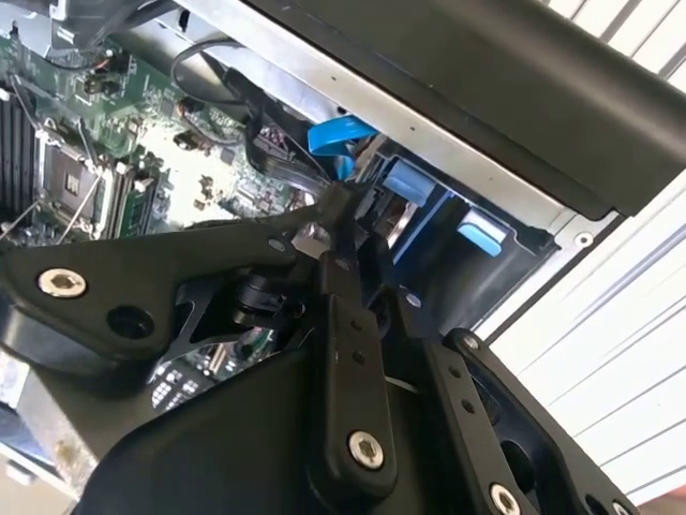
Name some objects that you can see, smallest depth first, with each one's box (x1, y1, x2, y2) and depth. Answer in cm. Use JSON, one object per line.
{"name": "blue ribbon cable", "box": [308, 115, 378, 180], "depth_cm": 14.5}
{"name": "black cable", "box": [170, 38, 245, 106], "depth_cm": 21.2}
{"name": "black cable", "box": [222, 69, 332, 182], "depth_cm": 29.7}
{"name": "black cable", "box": [177, 106, 241, 147], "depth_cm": 32.6}
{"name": "green motherboard", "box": [0, 36, 299, 245], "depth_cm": 35.8}

